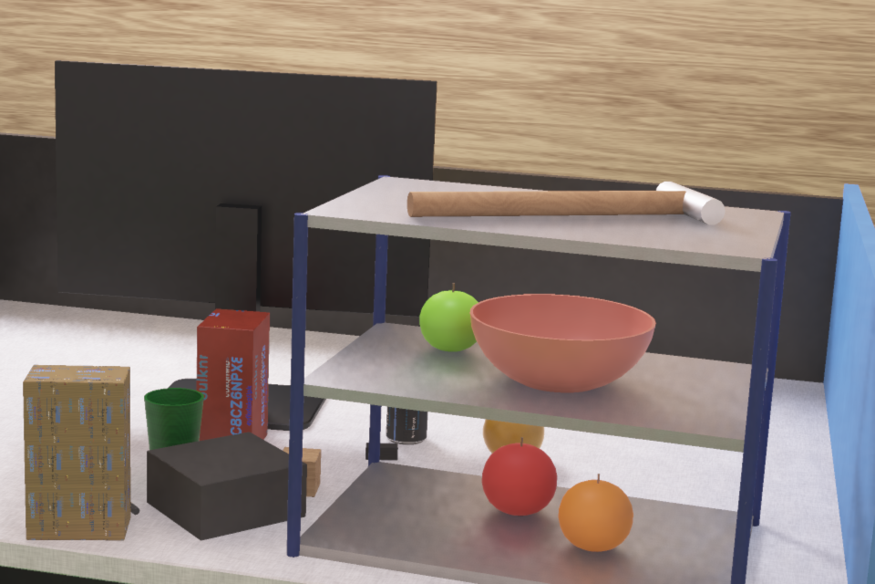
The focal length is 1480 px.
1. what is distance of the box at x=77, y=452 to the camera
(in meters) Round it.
about 1.5m
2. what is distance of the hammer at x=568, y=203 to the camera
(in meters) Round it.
about 1.5m
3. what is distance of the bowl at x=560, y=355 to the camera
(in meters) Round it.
about 1.5m
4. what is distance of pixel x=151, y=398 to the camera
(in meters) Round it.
about 1.7m
